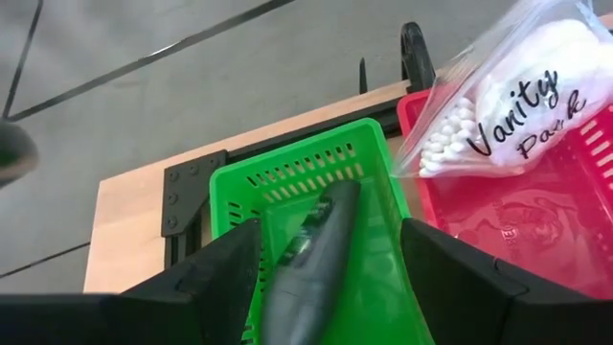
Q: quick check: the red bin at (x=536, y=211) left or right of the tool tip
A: Right.
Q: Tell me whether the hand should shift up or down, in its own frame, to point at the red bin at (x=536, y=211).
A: Down.
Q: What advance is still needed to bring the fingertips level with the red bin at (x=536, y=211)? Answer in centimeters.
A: About 6.8 centimeters.
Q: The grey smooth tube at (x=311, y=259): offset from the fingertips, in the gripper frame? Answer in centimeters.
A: 0.8 centimeters left, 5.4 centimeters down, 5.9 centimeters forward.
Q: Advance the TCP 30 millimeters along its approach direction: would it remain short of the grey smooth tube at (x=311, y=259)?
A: Yes.
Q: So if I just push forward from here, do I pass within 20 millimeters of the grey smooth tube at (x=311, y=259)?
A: No.
